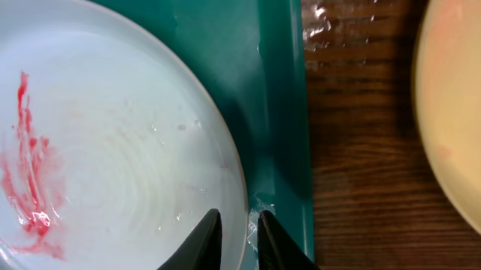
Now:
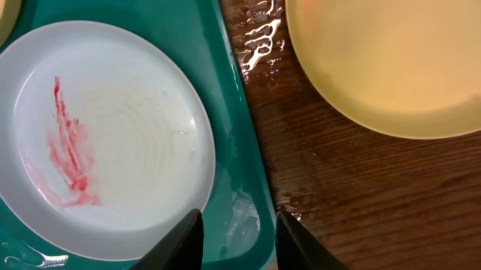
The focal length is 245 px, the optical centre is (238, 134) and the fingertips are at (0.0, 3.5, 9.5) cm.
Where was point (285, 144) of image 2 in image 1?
[347, 231]
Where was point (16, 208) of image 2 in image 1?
out of view
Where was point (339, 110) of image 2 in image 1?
[455, 204]
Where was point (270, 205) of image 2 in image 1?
out of view
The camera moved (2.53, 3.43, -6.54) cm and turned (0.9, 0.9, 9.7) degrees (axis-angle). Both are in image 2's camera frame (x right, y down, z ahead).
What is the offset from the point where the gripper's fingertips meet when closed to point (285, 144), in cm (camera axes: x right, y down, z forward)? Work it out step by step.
Same point in image 1: (347, 231)
Lens distortion: small
Without the rotation = (347, 231) rotated by (-0.9, -0.9, -9.7) degrees = (358, 215)
Disparity in x = 358 - 285 = 73 px
Pixels from centre = 358 - 238 = 120 px
Depth = (focal length × move right - pixels from centre × move ahead) / disparity = (245 × 2.53 - 120 × (-6.54)) / 73 = (619.85 - (-784.8)) / 73 = 1404.65 / 73 = 19.2 cm
Right of the camera = (x - centre x) × depth / focal length = (285 - 238) × 19.2 / 245 = 3.7 cm
Down from the camera = (y - centre y) × depth / focal length = (144 - 134) × 19.2 / 245 = 0.8 cm
From the fingertips = (right, down, depth) - fingertips = (3.7, 0.8, 19.2) - (0.0, 3.5, 9.5) = (3.7, -2.7, 9.7) cm
Would closing now pinch that exact spot? no
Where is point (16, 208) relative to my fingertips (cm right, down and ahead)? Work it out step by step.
Same point in image 1: out of view, so can't triangulate
Depth by eye ≈ 20.8 cm
Right of the camera ≈ -19.1 cm
Down from the camera ≈ 6.5 cm
From the fingertips = (right, down, depth) - fingertips = (-19.1, 6.5, 20.8) - (0.0, 3.5, 9.5) = (-19.1, 3.0, 11.3) cm
Would closing now pinch that exact spot? no
